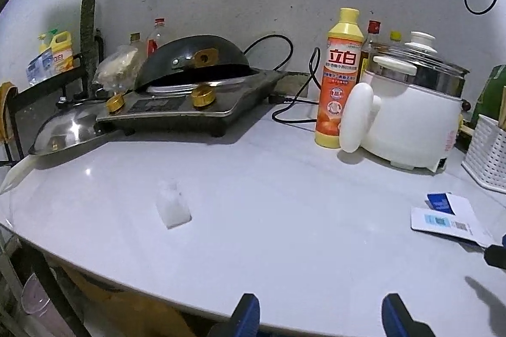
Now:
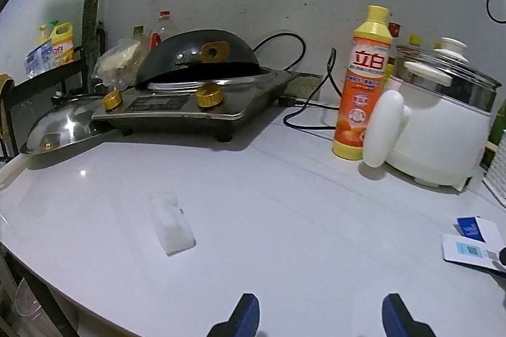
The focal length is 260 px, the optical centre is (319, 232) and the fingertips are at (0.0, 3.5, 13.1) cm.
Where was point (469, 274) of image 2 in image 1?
[437, 241]
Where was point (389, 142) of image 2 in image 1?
[361, 130]
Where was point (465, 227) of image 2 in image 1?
[435, 202]
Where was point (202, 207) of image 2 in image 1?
[200, 195]
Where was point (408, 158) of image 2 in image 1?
[382, 143]
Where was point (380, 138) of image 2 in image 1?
[353, 126]
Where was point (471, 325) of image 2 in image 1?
[442, 289]
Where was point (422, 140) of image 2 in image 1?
[395, 127]
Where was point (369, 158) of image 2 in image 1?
[345, 145]
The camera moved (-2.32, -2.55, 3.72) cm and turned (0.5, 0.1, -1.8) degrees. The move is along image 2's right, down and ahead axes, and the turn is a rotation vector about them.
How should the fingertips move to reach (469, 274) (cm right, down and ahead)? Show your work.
In image 1: (437, 241)
Lens distortion: too large to triangulate
Depth ≈ 23.4 cm
Right of the camera ≈ 15.6 cm
Down from the camera ≈ 4.3 cm
Offset = (right, down, depth) − fingertips = (15.6, 4.3, 23.4) − (0.0, 3.5, 13.1) = (15.6, 0.8, 10.3) cm
Between the fingers? no
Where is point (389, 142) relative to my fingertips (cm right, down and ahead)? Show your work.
In image 1: (361, 130)
Lens distortion: small
With the camera's turn undone = (361, 130) rotated by (-0.5, -0.1, 1.8) degrees = (364, 134)
Parallax in x = 364 − 389 = -25 px
Pixels from centre = 364 − 319 = 45 px
Depth = (focal length × move right − pixels from centre × move ahead) ÷ parallax = (260 × (-2.32) − 45 × 3.72) ÷ (-25) = (-603.2 − 167.4) ÷ (-25) = -770.6 ÷ (-25) = 30.8 cm
Right of the camera ≈ 8.9 cm
Down from the camera ≈ -11.4 cm
Offset = (right, down, depth) − fingertips = (8.9, -11.4, 30.8) − (0.0, 3.5, 13.1) = (8.9, -14.9, 17.7) cm
Between the fingers? no
